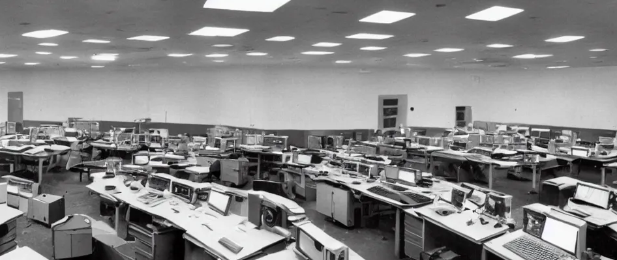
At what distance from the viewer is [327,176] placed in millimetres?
7380

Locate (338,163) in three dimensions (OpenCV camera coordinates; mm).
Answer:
(587, 662, 8353)

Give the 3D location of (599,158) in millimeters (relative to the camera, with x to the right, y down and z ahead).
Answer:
(6853, 656, 9672)

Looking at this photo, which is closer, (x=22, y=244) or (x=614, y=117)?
(x=22, y=244)

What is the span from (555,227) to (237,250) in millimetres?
2896

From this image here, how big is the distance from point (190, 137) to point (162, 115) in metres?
2.82

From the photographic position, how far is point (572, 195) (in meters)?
5.47

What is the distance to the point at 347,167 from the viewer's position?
7.79 m

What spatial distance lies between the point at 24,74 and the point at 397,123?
15.5 meters

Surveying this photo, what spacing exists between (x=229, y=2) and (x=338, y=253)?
130 inches

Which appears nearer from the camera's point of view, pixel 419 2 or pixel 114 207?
pixel 419 2

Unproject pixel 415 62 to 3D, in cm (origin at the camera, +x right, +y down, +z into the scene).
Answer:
(341, -213, 1352)

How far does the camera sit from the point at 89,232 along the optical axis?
535cm

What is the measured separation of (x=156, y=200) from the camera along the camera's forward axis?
5.50 metres

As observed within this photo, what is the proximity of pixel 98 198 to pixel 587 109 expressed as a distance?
15904 mm

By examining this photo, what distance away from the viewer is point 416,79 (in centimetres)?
1692

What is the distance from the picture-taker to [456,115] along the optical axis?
692 inches

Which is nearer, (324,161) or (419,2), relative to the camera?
(419,2)

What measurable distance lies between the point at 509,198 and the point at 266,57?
872cm

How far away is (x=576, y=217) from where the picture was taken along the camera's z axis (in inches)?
168

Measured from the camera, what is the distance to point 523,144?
11.5m

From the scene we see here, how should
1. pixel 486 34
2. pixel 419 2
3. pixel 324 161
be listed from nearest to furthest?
pixel 419 2 < pixel 486 34 < pixel 324 161

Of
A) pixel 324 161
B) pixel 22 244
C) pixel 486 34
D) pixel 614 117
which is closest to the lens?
pixel 22 244
